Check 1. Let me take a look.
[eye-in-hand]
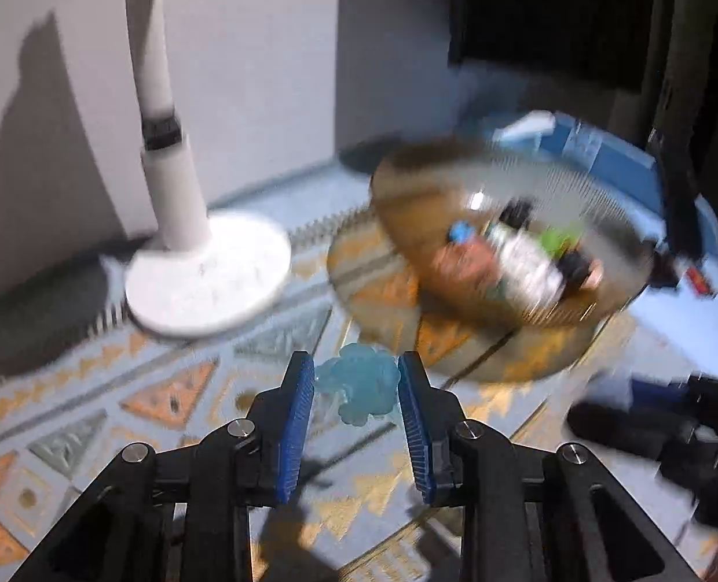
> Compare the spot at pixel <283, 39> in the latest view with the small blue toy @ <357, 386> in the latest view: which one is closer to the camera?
the small blue toy @ <357, 386> in the latest view
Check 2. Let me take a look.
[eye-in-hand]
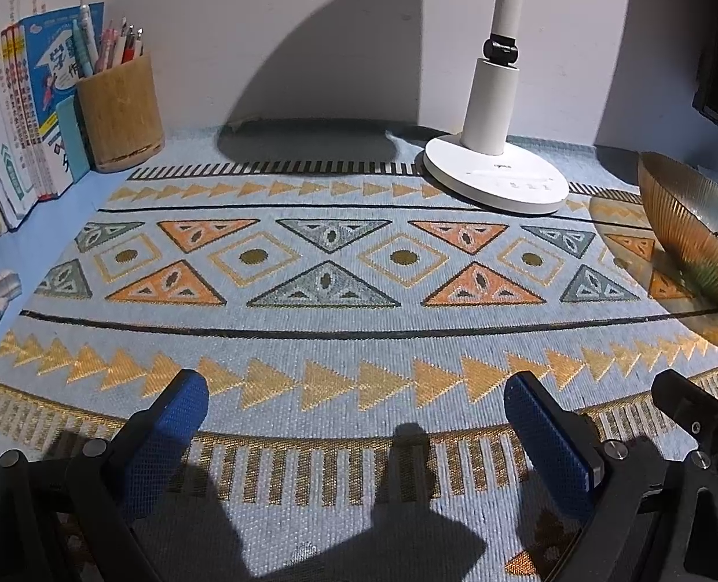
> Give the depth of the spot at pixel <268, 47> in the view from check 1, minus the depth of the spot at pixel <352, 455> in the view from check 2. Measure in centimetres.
15.3 centimetres
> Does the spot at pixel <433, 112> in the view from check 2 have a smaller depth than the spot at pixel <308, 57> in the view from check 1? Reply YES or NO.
NO
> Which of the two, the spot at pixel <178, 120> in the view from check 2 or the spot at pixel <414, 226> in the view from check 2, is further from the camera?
the spot at pixel <178, 120> in the view from check 2
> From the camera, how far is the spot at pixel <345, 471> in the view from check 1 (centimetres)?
19.1 centimetres
